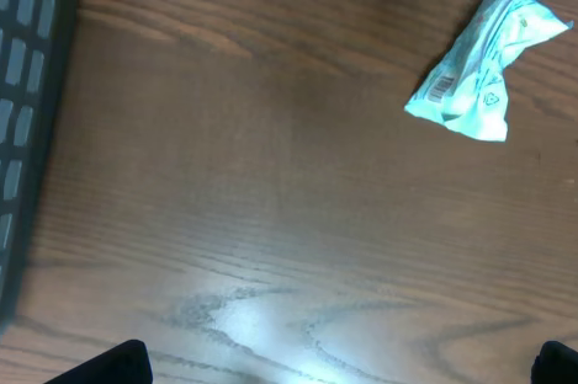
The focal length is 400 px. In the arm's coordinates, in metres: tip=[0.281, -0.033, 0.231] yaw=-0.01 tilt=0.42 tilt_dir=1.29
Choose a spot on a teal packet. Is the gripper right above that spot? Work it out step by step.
Teal packet: at (459, 99)
Going straight down, the gripper lands at: (305, 247)
Offset right in the image ≈ 0.111 m
Offset up in the image ≈ 0.115 m
Image right, in the arm's axes = (cos(yaw), sin(yaw)) = (cos(-0.01), sin(-0.01)) = (1.000, -0.010)
Image up, in the arm's axes = (-sin(yaw), cos(yaw)) = (0.010, 1.000)
Move = offset right × image right + offset up × image up = 0.111 × (1.000, -0.010) + 0.115 × (0.010, 1.000) = (0.112, 0.114) m
Goal = tip + move = (0.281, -0.033) + (0.112, 0.114) = (0.393, 0.081) m
Length of the move = √(0.112² + 0.114²) = 0.160 m
Lined up (within 0.02 m)? 0.160 ≥ 0.02, so no
